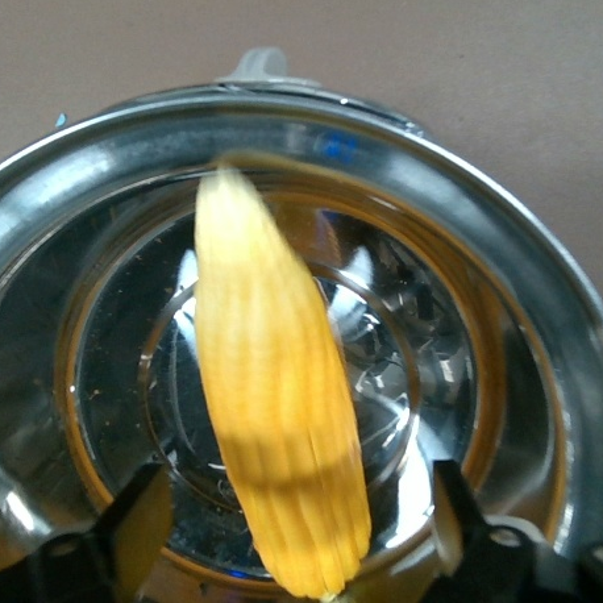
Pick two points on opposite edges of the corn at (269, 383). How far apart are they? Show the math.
True span ≈ 4.6 cm
Edges: (205, 399), (342, 366)
Span in the image = √((342 - 205)² + (399 - 366)²) = 141 px
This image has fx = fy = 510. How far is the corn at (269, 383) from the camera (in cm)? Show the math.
Distance = focal length × true span / span in the image = 510 × 4.6 / 141 = 16.6 cm
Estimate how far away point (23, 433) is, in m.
0.19
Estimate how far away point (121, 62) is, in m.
0.25
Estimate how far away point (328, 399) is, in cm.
16.9
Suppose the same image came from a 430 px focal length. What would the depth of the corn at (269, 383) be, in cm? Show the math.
Distance = focal length × true span / span in the image = 430 × 4.6 / 141 = 14.0 cm
